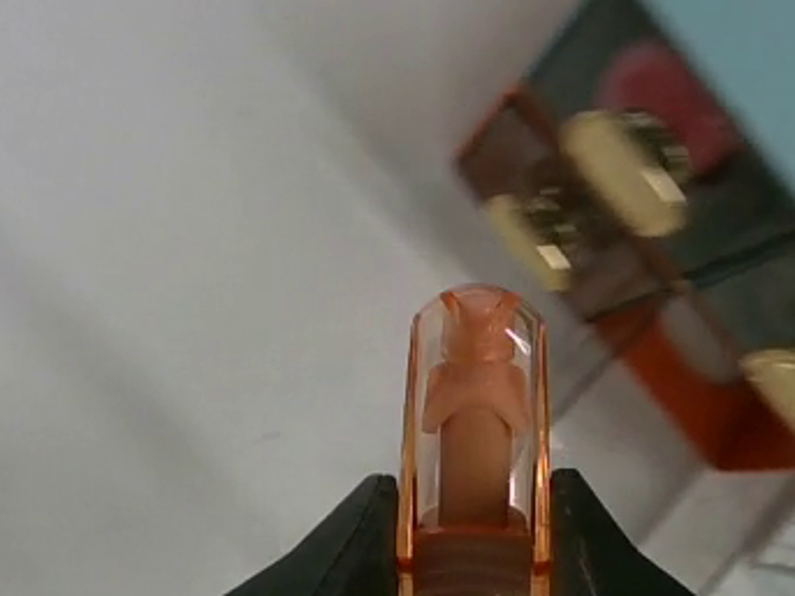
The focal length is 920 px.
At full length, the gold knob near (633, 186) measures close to 0.040 meters.
